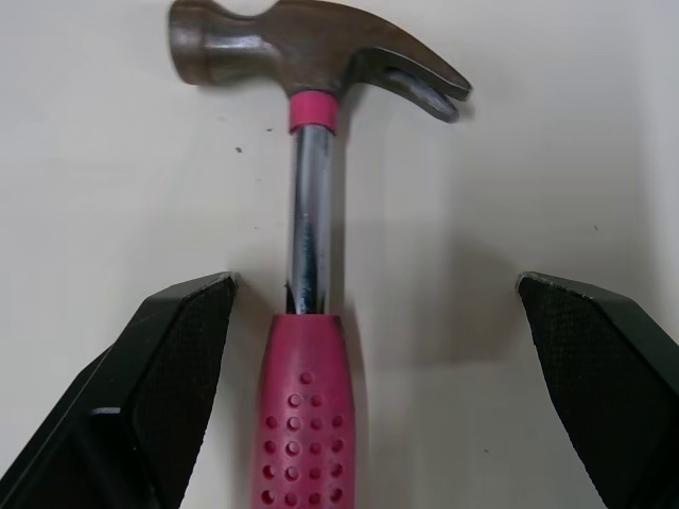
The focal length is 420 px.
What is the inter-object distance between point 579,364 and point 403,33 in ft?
0.259

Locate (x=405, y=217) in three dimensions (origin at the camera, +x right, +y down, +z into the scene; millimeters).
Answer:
(16, -9, 104)

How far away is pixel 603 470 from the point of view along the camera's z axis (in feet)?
0.225

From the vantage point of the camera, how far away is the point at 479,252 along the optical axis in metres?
0.103

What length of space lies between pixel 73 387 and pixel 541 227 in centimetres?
10.2

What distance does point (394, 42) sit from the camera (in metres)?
0.094

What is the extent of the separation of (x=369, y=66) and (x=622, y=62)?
0.224 ft

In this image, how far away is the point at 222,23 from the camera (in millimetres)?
92

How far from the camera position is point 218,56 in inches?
3.66

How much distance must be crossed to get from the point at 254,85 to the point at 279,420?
0.262 ft

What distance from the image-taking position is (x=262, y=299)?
0.100 m

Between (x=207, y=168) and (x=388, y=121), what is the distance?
47 millimetres

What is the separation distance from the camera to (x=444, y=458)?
97mm

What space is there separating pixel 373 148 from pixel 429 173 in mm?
15

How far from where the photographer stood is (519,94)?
0.106 metres

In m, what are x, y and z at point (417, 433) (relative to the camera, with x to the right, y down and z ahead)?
(0.018, 0.043, 0.098)

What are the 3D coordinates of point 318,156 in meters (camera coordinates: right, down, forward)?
(-0.005, -0.022, 0.094)

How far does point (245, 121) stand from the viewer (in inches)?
4.09
